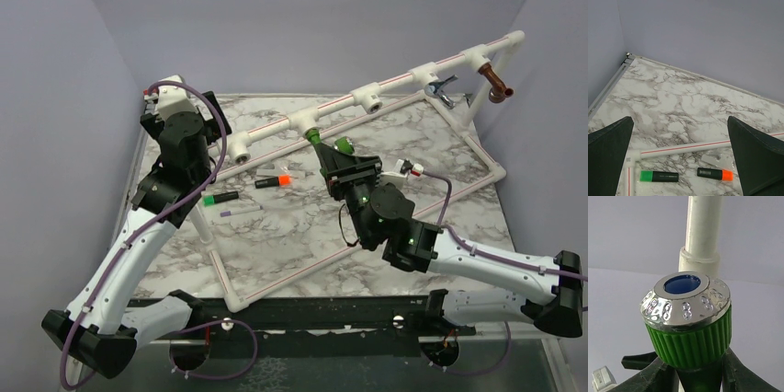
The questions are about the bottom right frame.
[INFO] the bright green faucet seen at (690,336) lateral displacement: left 0.2 centimetres
